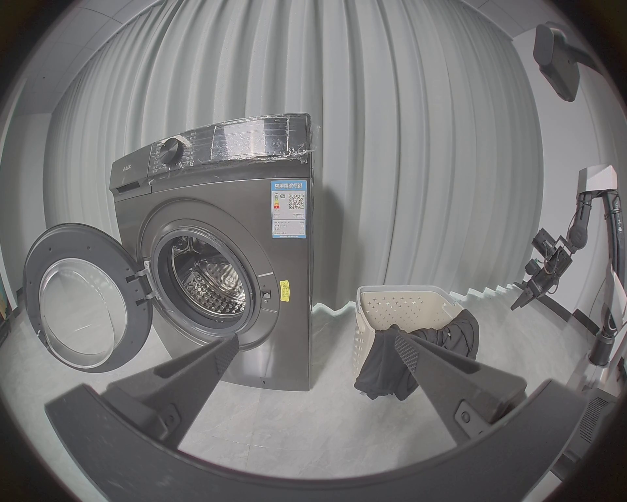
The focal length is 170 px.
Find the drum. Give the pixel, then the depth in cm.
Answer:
(208, 281), 66.3 cm

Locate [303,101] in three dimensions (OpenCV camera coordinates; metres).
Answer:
(-0.043, -0.701, 0.635)

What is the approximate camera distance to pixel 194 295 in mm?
512

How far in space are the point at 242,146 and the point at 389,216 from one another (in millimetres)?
770

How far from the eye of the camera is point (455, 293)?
3.528 feet

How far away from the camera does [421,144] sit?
708 mm

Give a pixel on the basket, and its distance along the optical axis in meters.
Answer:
[401, 307], 0.655 meters

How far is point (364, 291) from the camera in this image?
63.9 cm

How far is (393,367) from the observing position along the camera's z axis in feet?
1.30

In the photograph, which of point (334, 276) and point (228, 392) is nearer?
point (228, 392)

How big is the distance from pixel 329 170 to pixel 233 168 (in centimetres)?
63.2

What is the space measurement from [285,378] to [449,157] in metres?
1.32

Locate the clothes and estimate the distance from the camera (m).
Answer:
(383,363), 0.395 m

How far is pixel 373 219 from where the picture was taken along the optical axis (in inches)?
34.84

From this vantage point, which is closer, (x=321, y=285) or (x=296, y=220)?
(x=296, y=220)

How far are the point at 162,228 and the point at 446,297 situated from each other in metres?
0.96

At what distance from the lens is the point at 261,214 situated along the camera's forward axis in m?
0.32

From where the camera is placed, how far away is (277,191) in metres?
0.30

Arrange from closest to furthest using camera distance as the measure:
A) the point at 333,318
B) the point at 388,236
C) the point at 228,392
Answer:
the point at 228,392, the point at 388,236, the point at 333,318

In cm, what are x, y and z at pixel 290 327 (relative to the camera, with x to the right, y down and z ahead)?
(-5.7, 19.7, 40.8)
